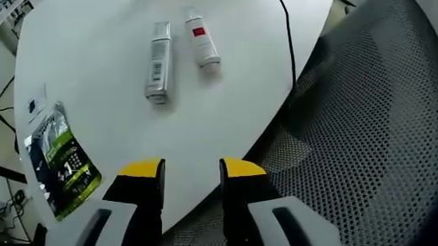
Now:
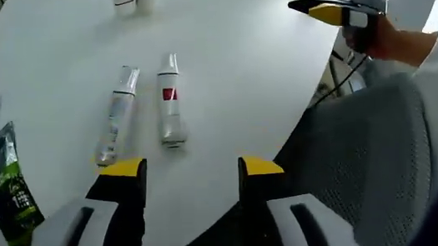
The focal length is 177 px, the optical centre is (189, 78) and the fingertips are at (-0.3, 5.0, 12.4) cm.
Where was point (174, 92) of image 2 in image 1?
[203, 29]
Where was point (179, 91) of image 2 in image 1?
[207, 29]
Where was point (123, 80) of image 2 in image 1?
[159, 32]
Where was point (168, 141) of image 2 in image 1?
[205, 63]
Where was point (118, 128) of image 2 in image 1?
[162, 63]
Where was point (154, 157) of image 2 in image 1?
[194, 84]
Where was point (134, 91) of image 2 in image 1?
[169, 36]
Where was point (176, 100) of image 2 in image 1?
[205, 35]
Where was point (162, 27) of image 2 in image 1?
out of view
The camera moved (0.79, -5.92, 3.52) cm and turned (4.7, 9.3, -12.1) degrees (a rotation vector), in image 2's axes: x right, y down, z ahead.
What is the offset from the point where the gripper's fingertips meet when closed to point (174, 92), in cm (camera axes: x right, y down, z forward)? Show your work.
In image 1: (203, 29)
Lens distortion: small
Without the rotation = (203, 29) rotated by (-4.7, -9.3, 12.1) degrees = (183, 45)
Shift in y = 45 − 92 = -47 px
Pixels from centre = 45 − 78 = -33 px
Depth = (focal length × move down − pixels from centre × move ahead) / shift = (177 × (-5.92) − (-33) × 3.52) / (-47) = (-1047.84 − (-116.16)) / (-47) = -931.68 / (-47) = 19.8 cm
Right of the camera = (x − centre x) × depth / focal length = (174 − 189) × 19.8 / 177 = -1.7 cm
Down from the camera = (y − centre y) × depth / focal length = (92 − 78) × 19.8 / 177 = 1.6 cm
Offset = (right, down, depth) − fingertips = (-1.7, 1.6, 19.8) − (-0.3, 5.0, 12.4) = (-1.4, -3.4, 7.4) cm
Would closing now pinch that exact spot? no
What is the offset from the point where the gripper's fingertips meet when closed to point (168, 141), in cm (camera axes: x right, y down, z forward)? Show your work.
In image 1: (205, 63)
Lens distortion: small
Without the rotation = (205, 63) rotated by (-4.7, -9.3, 12.1) degrees = (178, 78)
Shift in y = 78 − 141 = -63 px
Pixels from centre = 78 − 78 = 0 px
Depth = (focal length × move down − pixels from centre × move ahead) / shift = (177 × (-5.92) − 0 × 3.52) / (-63) = (-1047.84 − 0) / (-63) = -1047.84 / (-63) = 16.6 cm
Right of the camera ≈ -2.1 cm
Down from the camera ≈ 6.3 cm
Offset = (right, down, depth) − fingertips = (-2.1, 6.3, 16.6) − (-0.3, 5.0, 12.4) = (-1.8, 1.3, 4.2) cm
Would closing now pinch that exact spot? no
